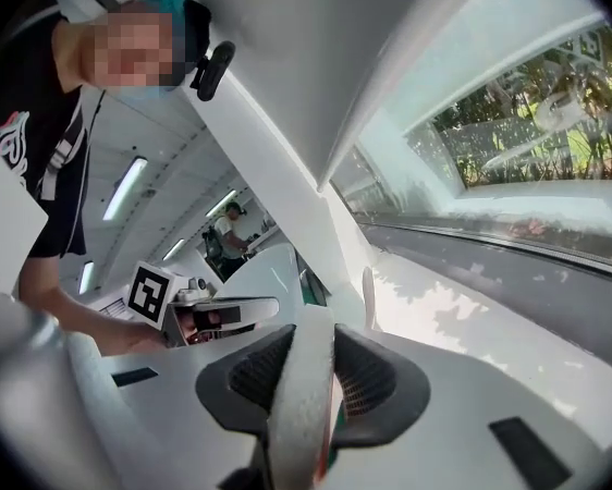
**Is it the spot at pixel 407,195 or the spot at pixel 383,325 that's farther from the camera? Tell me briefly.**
Farther: the spot at pixel 407,195

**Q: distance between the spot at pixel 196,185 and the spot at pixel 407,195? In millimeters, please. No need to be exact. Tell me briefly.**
Just about 4884 millimetres.

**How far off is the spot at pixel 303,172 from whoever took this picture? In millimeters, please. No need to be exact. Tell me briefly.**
Approximately 480 millimetres.

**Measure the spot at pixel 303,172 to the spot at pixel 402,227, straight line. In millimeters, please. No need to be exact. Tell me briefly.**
About 377 millimetres.

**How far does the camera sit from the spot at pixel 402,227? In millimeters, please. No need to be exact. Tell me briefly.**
The spot at pixel 402,227 sits about 511 millimetres away.

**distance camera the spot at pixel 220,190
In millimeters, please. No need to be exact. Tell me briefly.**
Close to 4884 millimetres.

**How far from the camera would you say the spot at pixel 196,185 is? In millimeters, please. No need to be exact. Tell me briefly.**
It's roughly 3834 millimetres from the lens.

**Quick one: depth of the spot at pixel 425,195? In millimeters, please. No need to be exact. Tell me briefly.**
It's roughly 519 millimetres from the lens.

